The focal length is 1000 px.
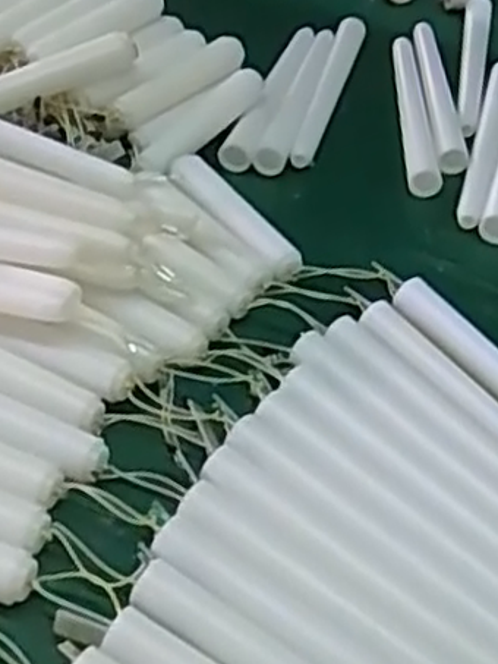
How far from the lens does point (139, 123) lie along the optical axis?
1.701 feet

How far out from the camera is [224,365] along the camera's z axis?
412mm

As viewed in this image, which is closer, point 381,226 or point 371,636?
point 371,636

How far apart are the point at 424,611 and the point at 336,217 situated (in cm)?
22.2

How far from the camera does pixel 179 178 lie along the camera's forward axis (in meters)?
0.482

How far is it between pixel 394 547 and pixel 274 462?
5.2 cm

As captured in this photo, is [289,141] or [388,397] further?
[289,141]

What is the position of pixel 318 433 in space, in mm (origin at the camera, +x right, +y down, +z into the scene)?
(26, 38, 382)

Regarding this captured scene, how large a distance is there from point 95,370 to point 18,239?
67 millimetres

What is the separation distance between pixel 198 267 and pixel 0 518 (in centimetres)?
14.2

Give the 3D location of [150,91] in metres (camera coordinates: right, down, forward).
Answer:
(-0.053, -0.128, 0.525)

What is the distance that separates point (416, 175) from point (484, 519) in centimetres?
20.5

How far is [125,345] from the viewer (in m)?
0.395

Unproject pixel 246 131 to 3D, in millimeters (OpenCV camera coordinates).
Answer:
(-1, -106, 522)

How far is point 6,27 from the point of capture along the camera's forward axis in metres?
0.528

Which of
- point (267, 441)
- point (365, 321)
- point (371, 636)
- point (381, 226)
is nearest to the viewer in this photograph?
point (371, 636)

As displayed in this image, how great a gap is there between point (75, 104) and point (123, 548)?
25.0 cm

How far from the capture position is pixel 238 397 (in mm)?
405

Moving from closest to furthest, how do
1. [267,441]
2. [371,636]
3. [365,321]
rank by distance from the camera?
[371,636], [267,441], [365,321]

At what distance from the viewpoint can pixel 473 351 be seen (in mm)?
420

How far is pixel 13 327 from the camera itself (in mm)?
401

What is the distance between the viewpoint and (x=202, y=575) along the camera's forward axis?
1.104ft

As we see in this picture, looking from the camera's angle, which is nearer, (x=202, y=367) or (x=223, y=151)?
(x=202, y=367)
